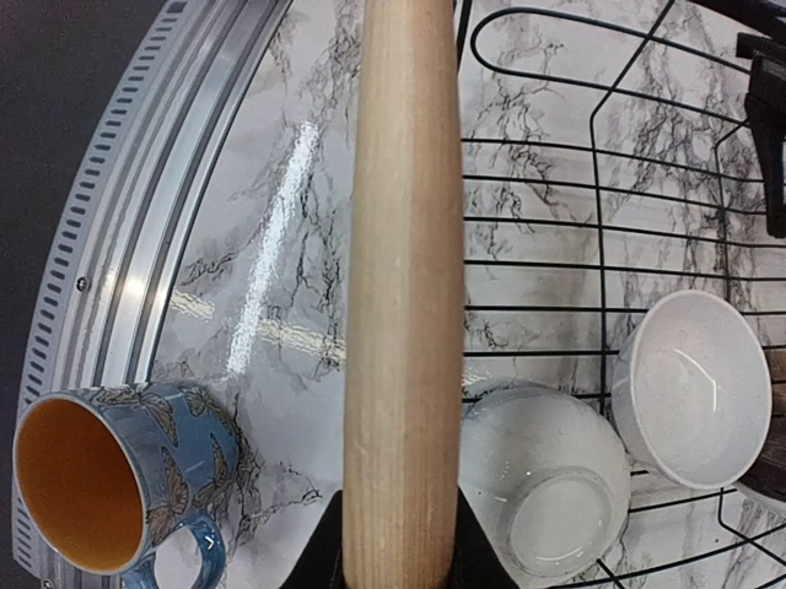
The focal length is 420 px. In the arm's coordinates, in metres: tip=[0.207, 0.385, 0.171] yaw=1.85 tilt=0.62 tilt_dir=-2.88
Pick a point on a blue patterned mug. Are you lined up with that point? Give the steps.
Blue patterned mug: pixel (120, 465)
Where the gripper would land if it went straight down: (393, 502)
Offset right in the image ≈ -0.162 m
Offset up in the image ≈ -0.037 m (as if seen from straight overhead; perspective puts the point's pixel above the landing spot)
Image right, in the arm's axes = (cos(yaw), sin(yaw)) = (cos(1.85), sin(1.85)) = (-0.276, 0.961)
Image up, in the arm's axes = (-sin(yaw), cos(yaw)) = (-0.961, -0.276)
Move = offset right × image right + offset up × image up = -0.162 × (-0.276, 0.961) + (-0.037) × (-0.961, -0.276) = (0.080, -0.145) m
Target = tip + move = (0.207, 0.385) + (0.080, -0.145) = (0.287, 0.240) m
Distance to move = √(0.080² + (-0.145)²) = 0.166 m
Lined up (within 0.02 m)? 0.166 ≥ 0.02, so no
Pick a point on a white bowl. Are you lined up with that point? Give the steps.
White bowl: pixel (692, 399)
Where the gripper would land if it went straight down: (393, 502)
Offset right in the image ≈ 0.193 m
Offset up in the image ≈ 0.001 m
Image right, in the arm's axes = (cos(yaw), sin(yaw)) = (cos(1.85), sin(1.85)) = (-0.276, 0.961)
Image up, in the arm's axes = (-sin(yaw), cos(yaw)) = (-0.961, -0.276)
Move = offset right × image right + offset up × image up = 0.193 × (-0.276, 0.961) + 0.001 × (-0.961, -0.276) = (-0.054, 0.185) m
Target = tip + move = (0.207, 0.385) + (-0.054, 0.185) = (0.153, 0.570) m
Distance to move = √((-0.054)² + 0.185²) = 0.193 m
Lined up (within 0.02 m)? 0.193 ≥ 0.02, so no
